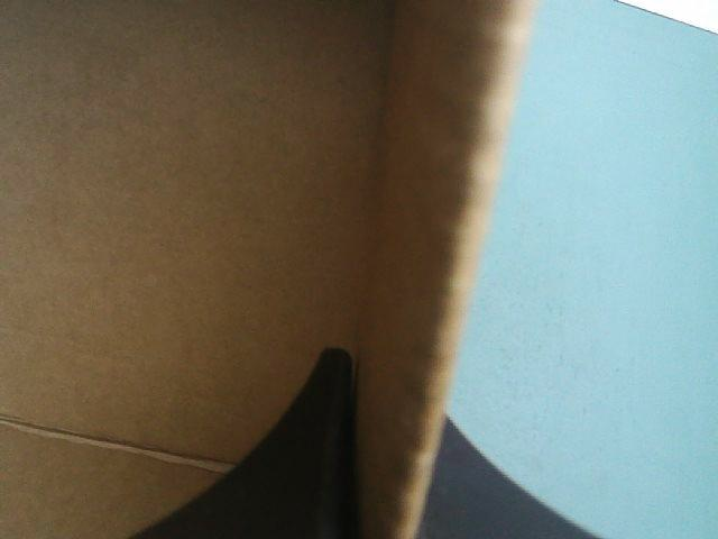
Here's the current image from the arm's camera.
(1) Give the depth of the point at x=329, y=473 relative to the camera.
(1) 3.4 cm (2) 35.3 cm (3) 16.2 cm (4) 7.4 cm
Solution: (4) 7.4 cm
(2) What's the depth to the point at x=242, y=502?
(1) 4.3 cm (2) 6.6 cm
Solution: (2) 6.6 cm
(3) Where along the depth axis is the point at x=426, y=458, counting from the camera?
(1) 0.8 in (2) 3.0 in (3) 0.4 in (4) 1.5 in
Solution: (2) 3.0 in
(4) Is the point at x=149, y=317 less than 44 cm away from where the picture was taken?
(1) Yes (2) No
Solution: (1) Yes
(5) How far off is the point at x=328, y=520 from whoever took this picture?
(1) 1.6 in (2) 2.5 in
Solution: (2) 2.5 in
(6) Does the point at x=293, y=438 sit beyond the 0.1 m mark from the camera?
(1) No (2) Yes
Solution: (1) No
